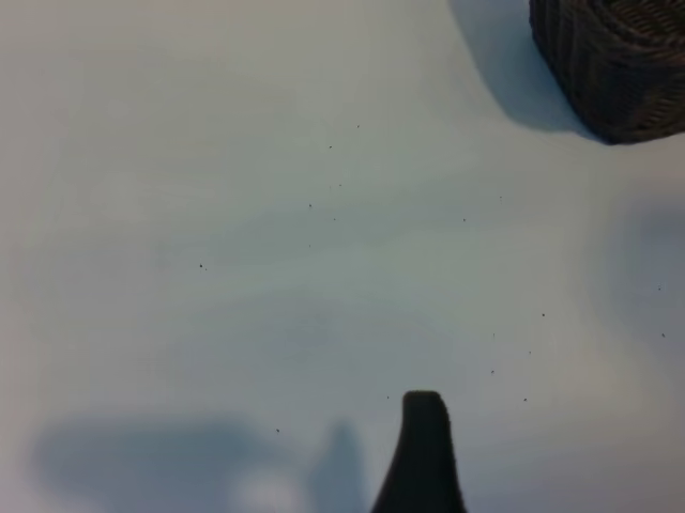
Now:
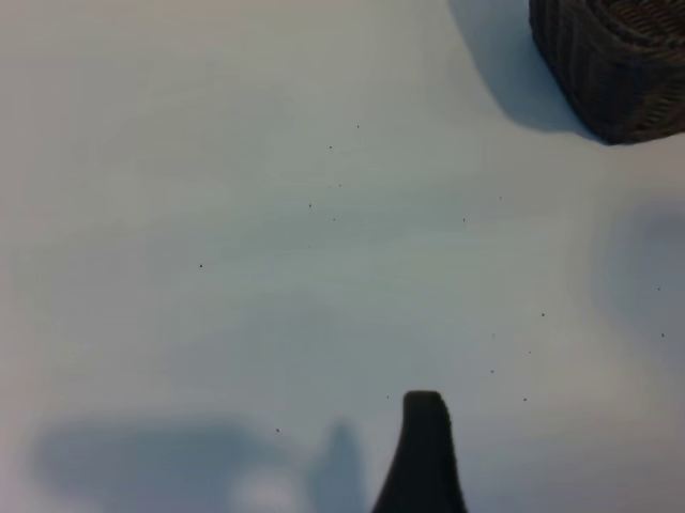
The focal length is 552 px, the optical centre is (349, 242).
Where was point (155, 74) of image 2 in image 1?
[155, 74]
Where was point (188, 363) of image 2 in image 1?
[188, 364]
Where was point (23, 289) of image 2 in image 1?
[23, 289]
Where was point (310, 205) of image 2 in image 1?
[310, 205]
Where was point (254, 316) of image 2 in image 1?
[254, 317]
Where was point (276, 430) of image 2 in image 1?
[276, 430]
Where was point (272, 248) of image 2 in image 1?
[272, 248]
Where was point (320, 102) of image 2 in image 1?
[320, 101]
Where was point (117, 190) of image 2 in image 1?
[117, 190]
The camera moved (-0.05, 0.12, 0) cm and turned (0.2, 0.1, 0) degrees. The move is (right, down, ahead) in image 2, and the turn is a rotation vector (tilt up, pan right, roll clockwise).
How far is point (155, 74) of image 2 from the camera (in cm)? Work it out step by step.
In image 1: (155, 74)
Lens distortion: small
With the camera's turn undone = (155, 74) rotated by (-0.2, -0.1, 0) degrees = (154, 76)
Parallax in y = 76 − 74 = 2 px, too small to triangulate
Depth ≈ 43.9 cm
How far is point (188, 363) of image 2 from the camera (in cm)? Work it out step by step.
In image 1: (188, 364)
Lens distortion: small
With the camera's turn undone = (188, 364) rotated by (-0.2, -0.1, 0) degrees = (187, 366)
Parallax in y = 366 − 363 = 3 px, too small to triangulate
Depth ≈ 32.2 cm
